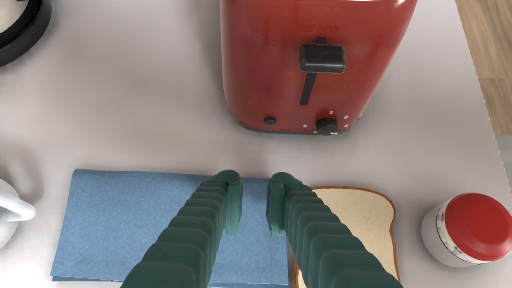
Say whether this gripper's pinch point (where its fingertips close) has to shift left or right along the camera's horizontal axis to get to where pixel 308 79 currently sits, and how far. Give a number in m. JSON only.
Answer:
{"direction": "right", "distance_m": 0.046}

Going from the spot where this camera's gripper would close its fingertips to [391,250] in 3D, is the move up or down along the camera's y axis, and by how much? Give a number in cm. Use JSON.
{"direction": "down", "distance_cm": 5.6}

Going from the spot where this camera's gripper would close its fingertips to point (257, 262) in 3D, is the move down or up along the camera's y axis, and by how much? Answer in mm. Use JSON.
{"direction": "down", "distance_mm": 66}

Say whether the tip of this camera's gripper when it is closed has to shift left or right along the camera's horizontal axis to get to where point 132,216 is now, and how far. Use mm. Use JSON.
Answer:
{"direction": "left", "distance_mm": 122}

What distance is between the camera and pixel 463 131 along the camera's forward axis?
0.424m

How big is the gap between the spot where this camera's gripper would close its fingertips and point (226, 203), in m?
0.041

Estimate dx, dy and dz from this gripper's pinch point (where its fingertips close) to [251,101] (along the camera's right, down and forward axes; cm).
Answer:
(-0.3, -8.9, 5.2)

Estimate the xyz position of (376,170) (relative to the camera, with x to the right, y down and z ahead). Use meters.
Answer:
(0.134, 0.030, 0.398)

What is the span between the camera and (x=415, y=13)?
0.504 m

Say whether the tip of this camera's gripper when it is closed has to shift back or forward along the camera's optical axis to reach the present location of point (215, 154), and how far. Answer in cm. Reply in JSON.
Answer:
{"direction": "forward", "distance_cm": 9.9}

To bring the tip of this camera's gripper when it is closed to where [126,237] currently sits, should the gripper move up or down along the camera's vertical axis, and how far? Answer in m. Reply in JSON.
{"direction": "down", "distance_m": 0.043}

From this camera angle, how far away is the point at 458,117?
0.432 metres

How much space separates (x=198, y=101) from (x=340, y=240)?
302 mm

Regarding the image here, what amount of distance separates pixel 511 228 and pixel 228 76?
0.947 feet

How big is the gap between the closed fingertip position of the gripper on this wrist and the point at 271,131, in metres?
0.119

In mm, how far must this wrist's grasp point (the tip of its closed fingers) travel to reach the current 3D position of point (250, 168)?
96

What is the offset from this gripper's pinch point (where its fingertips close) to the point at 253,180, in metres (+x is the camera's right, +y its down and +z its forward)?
(-0.001, -0.009, 0.076)

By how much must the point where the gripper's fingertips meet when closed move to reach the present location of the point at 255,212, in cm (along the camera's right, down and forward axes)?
(0.1, 2.2, 6.4)

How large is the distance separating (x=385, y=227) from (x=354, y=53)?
17.9cm

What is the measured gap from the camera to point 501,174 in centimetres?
40.2
